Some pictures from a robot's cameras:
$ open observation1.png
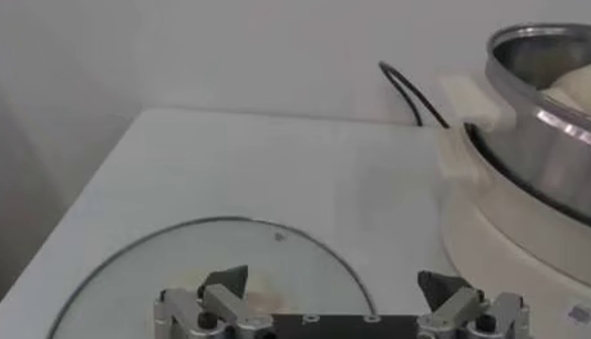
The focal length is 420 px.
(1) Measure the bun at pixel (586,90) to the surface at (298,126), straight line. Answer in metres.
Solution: Looks like 0.390 meters.
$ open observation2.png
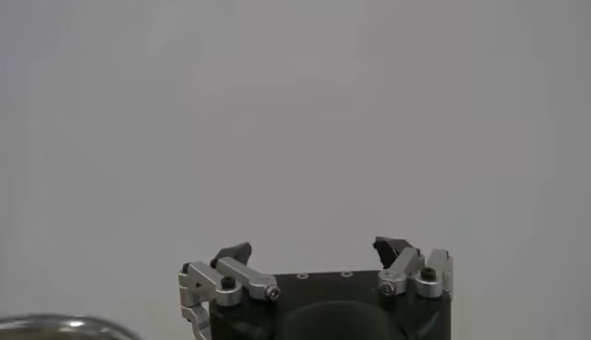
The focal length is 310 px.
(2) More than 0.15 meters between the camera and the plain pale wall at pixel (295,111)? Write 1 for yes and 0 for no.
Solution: 1
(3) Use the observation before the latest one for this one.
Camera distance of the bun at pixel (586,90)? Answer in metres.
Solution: Its depth is about 0.402 meters.
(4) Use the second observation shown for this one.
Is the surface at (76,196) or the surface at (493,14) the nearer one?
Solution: Looks like the surface at (493,14).
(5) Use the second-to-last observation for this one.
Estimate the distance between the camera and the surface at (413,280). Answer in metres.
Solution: About 0.438 meters from the camera.
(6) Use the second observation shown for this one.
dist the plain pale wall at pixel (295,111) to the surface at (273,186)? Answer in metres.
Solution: They're about 0.094 meters apart.
